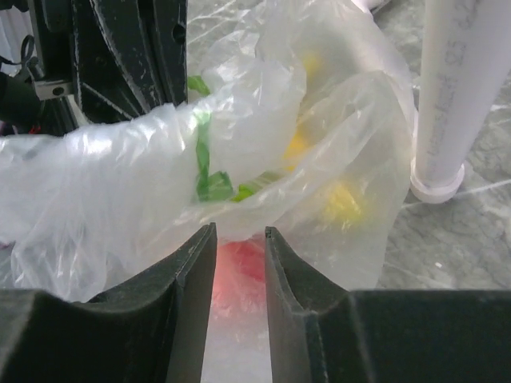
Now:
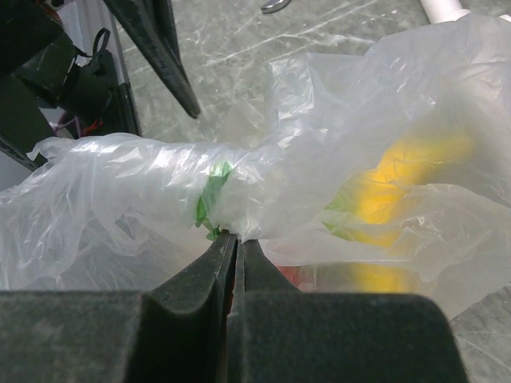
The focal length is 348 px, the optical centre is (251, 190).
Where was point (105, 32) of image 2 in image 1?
[30, 39]
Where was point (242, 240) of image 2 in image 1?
moved
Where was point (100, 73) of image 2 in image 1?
[30, 80]
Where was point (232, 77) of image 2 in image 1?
hidden
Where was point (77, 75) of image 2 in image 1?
[4, 83]
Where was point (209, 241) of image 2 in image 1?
moved
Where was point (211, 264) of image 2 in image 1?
on the gripper
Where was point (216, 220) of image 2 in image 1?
moved
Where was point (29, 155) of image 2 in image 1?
moved
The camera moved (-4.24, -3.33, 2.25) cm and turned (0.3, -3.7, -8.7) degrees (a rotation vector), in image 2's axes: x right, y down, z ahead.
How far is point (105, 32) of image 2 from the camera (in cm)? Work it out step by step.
Same point in image 1: (30, 39)
Lens distortion: small
Without the rotation = (30, 39) rotated by (-0.3, 3.7, 8.7) degrees = (85, 18)
Shift in x = 85 − 105 = -20 px
Pixels from centre = 85 − 251 = -166 px
Depth = (focal length × move right − pixels from centre × move ahead) / shift = (348 × (-4.24) − (-166) × 2.25) / (-20) = (-1475.52 − (-373.5)) / (-20) = -1102.02 / (-20) = 55.1 cm
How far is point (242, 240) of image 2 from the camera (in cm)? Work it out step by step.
Same point in image 1: it moved, so can't triangulate
Depth ≈ 12.3 cm
